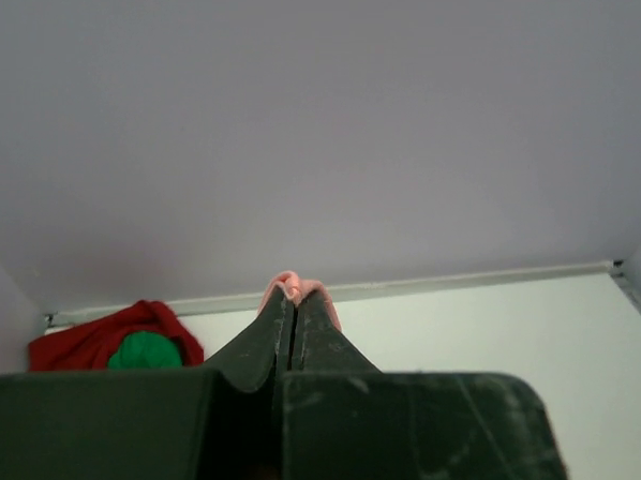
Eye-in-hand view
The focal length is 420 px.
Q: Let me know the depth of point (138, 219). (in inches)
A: 25.5 in
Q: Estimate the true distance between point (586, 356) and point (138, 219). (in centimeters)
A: 78.5 cm
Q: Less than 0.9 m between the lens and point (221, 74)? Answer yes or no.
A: yes
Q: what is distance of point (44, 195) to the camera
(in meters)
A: 0.597 m
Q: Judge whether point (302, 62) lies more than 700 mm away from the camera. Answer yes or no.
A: no
